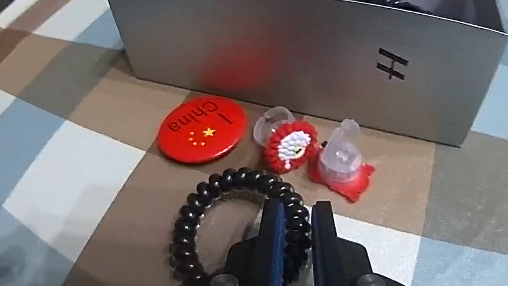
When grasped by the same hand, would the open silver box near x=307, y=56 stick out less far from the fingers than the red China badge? no
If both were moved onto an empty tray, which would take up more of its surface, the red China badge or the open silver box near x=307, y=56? the open silver box
